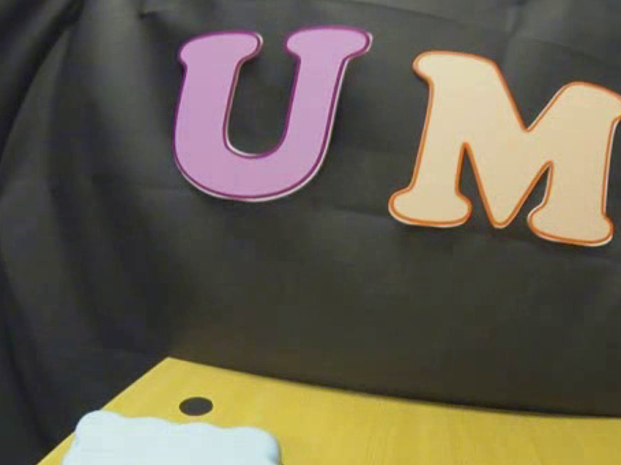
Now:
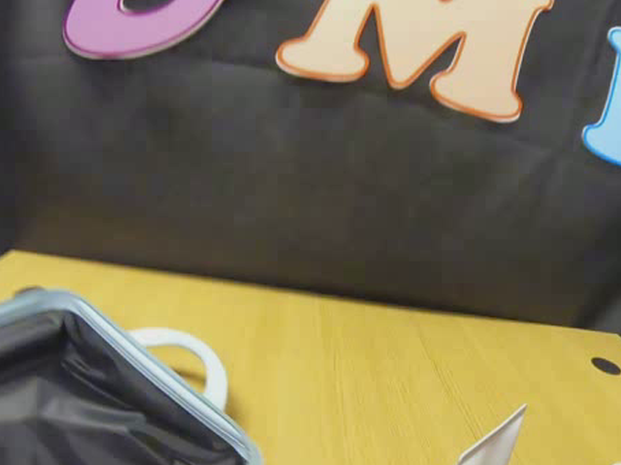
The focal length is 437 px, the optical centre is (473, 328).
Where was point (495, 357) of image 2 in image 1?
[599, 457]
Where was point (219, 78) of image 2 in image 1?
[339, 222]
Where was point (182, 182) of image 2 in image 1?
[320, 313]
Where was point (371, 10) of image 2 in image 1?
[463, 149]
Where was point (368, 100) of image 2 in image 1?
[475, 239]
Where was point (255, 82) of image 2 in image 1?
[372, 227]
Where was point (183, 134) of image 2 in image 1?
[315, 273]
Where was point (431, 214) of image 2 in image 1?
[541, 333]
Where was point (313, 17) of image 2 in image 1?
[413, 163]
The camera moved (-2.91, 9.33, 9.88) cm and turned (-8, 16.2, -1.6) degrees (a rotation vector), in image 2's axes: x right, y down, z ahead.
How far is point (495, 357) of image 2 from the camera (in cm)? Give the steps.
In image 1: (599, 457)
Lens distortion: too large to triangulate
Depth: about 60.1 cm
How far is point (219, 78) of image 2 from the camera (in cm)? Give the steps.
In image 1: (339, 222)
Lens distortion: too large to triangulate
Depth: about 38.5 cm
